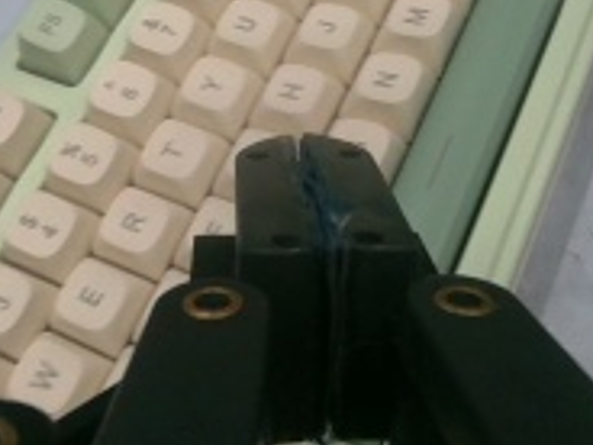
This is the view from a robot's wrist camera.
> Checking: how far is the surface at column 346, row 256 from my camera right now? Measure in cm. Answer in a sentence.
The surface at column 346, row 256 is at a depth of 8.3 cm.
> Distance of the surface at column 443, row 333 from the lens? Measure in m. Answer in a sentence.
Seen from the camera, the surface at column 443, row 333 lies at a depth of 0.074 m.
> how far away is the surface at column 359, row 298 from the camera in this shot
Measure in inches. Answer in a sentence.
In this image, the depth of the surface at column 359, row 298 is roughly 3.3 in.
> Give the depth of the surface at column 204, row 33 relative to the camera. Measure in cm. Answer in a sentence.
In camera coordinates, the surface at column 204, row 33 has a depth of 17.3 cm.
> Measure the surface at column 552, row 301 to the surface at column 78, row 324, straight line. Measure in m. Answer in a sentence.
Measured point to point, the surface at column 552, row 301 and the surface at column 78, row 324 are 0.104 m apart.
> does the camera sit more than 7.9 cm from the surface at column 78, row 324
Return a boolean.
true
